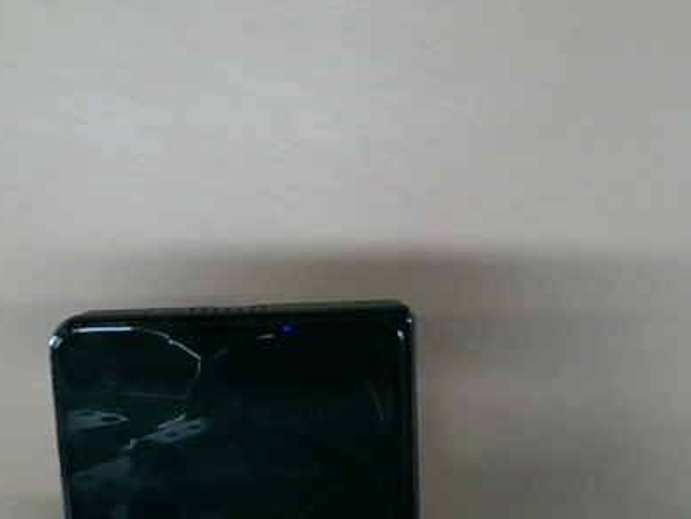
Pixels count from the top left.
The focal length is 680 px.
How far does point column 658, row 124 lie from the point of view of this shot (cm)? It's 18.1 cm away.
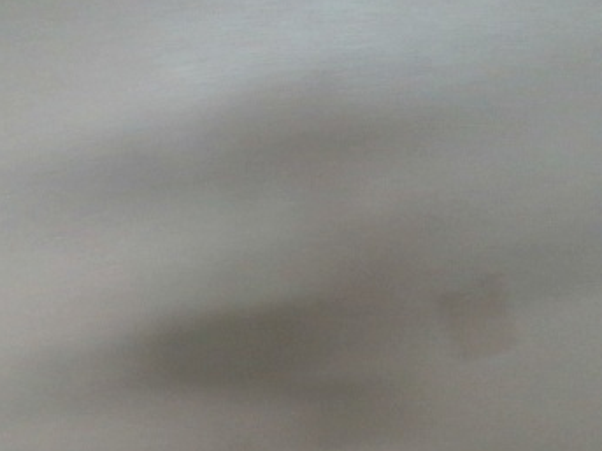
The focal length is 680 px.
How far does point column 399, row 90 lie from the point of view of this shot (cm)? It's 24.3 cm away.
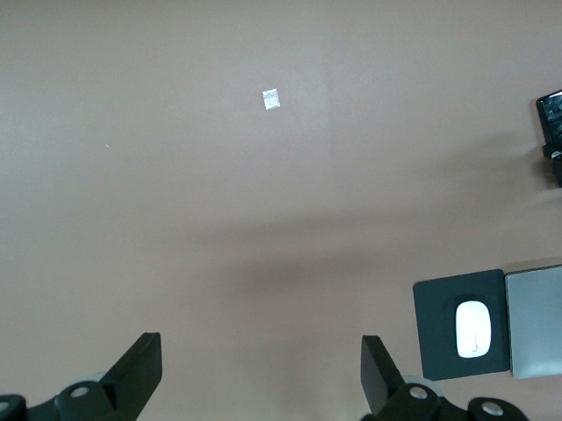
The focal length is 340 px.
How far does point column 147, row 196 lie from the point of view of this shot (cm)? It's 59.9 cm away.
